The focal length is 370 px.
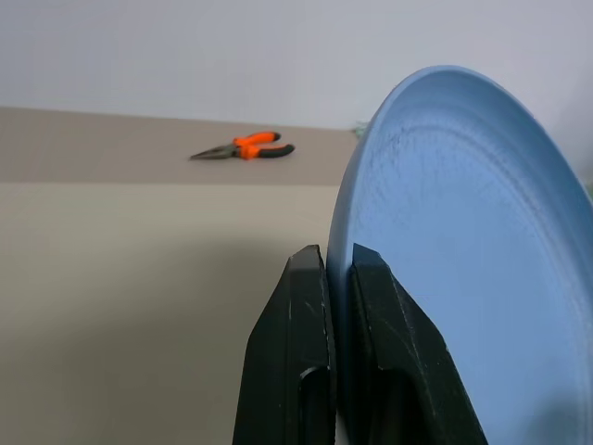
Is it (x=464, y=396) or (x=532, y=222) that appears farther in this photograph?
(x=532, y=222)

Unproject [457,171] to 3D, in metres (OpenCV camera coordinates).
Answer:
(0.072, -0.024, 0.164)

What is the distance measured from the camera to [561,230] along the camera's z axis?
20.0 centimetres

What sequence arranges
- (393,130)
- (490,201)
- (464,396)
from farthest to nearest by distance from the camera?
(490,201) > (393,130) > (464,396)

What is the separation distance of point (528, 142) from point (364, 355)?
0.583ft

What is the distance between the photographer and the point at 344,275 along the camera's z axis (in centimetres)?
7.9

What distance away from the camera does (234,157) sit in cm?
53.1

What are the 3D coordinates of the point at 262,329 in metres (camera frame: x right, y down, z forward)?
(-0.006, 0.019, 0.066)

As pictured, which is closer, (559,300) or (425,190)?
(425,190)

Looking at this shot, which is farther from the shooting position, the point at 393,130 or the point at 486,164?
the point at 486,164

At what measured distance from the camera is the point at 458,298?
144 millimetres

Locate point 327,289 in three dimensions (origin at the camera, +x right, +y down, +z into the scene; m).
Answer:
(0.006, 0.014, 0.075)

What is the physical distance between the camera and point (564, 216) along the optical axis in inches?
7.85

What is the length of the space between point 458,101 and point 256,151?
1.323 feet

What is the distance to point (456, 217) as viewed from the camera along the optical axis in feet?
0.516

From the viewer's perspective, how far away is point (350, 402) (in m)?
0.068

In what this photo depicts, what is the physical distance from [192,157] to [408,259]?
0.420 meters

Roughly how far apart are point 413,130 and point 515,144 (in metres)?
0.079

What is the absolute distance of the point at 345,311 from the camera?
7.6 centimetres

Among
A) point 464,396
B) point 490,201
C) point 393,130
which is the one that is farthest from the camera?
point 490,201

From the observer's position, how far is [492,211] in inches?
7.02

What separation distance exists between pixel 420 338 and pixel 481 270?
0.114 metres
